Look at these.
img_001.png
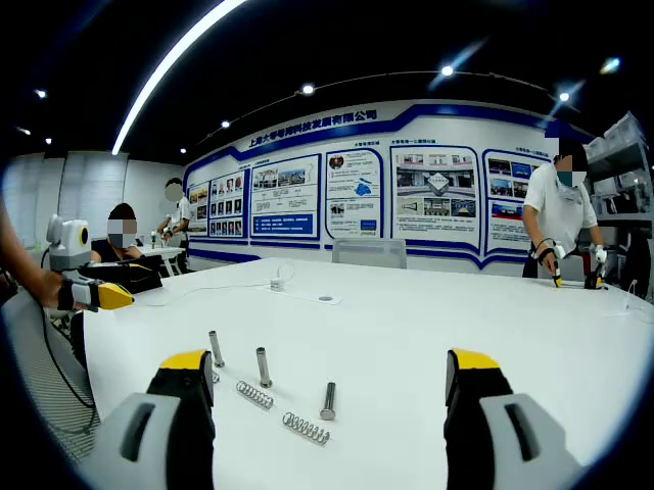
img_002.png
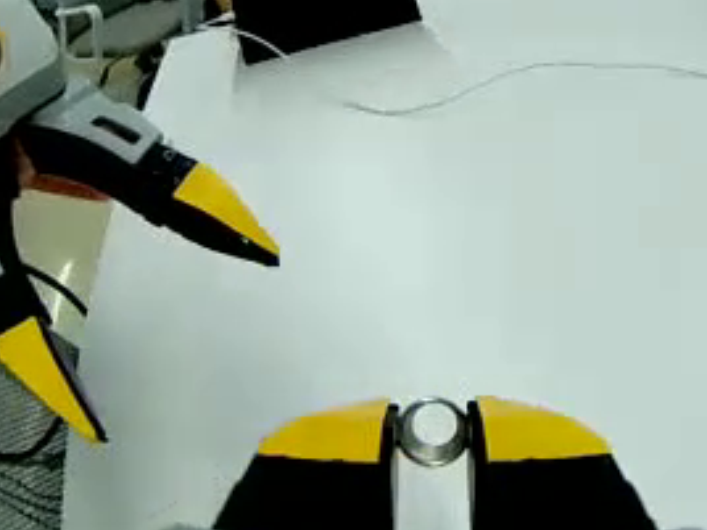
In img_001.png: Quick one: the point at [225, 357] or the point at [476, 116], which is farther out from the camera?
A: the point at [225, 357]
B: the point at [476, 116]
B: the point at [476, 116]
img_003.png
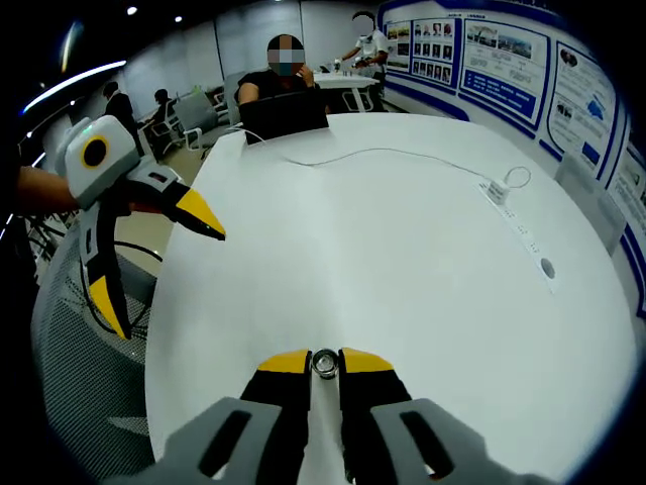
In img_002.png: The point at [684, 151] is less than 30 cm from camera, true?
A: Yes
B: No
B: No
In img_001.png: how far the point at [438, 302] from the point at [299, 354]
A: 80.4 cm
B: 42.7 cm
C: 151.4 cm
B: 42.7 cm
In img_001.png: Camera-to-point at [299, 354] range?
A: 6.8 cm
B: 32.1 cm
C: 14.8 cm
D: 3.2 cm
B: 32.1 cm
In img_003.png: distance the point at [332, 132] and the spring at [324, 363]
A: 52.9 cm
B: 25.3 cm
A: 52.9 cm
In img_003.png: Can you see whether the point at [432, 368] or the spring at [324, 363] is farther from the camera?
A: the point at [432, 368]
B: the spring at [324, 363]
A: the point at [432, 368]
